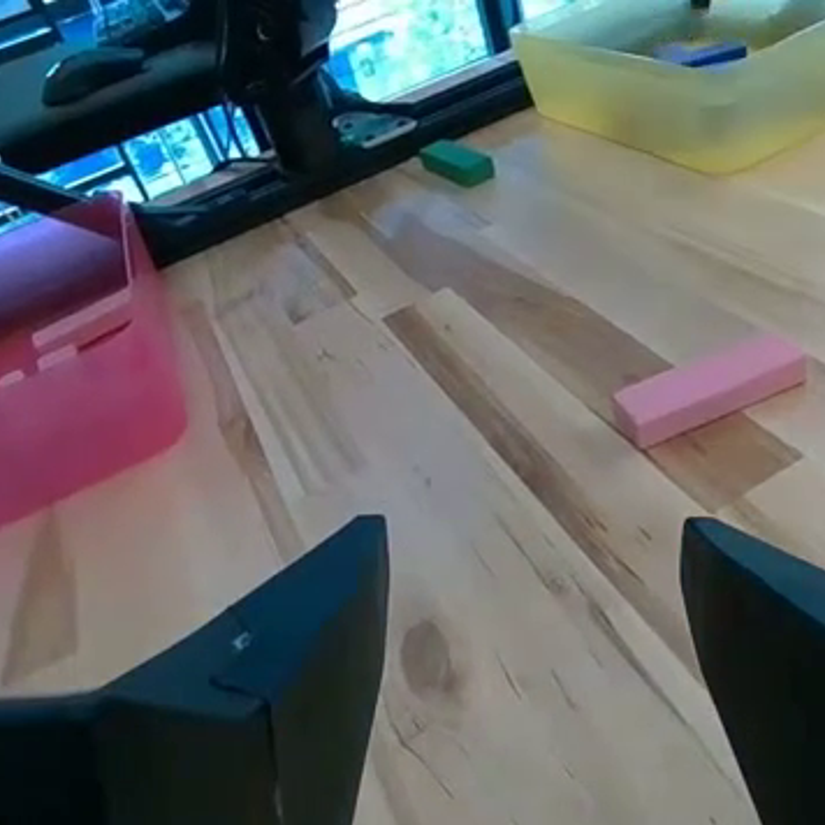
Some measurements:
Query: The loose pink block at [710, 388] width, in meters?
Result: around 0.026m
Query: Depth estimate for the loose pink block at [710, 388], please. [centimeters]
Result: around 29.4cm
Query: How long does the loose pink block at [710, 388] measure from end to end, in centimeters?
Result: around 7.8cm
